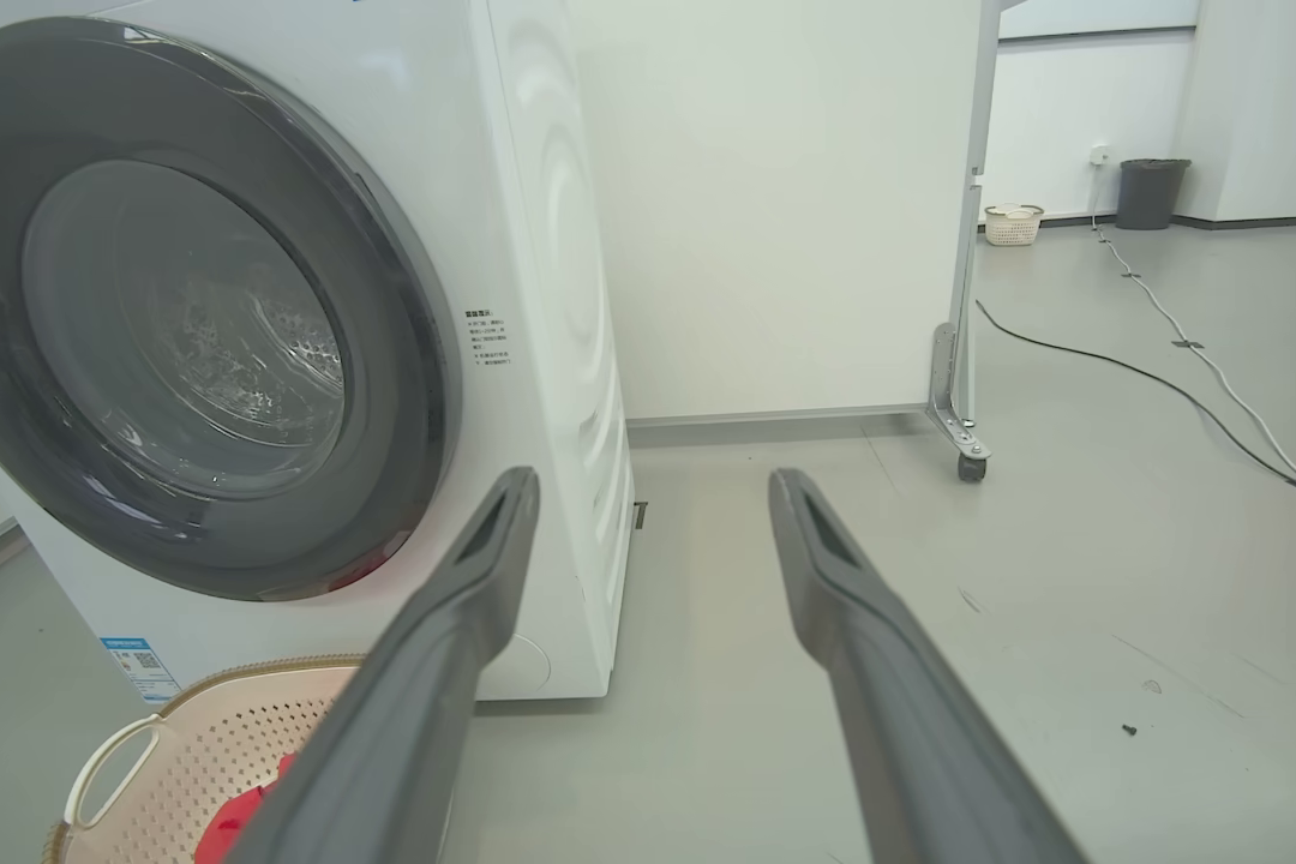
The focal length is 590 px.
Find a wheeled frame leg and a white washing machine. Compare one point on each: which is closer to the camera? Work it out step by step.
Wheeled frame leg: at (942, 370), depth ≈ 104.8 cm
White washing machine: at (349, 232), depth ≈ 38.1 cm
Comparison: 38.1 < 104.8
Closer: white washing machine
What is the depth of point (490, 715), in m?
0.688
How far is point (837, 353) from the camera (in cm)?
105.2
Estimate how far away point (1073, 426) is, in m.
1.109
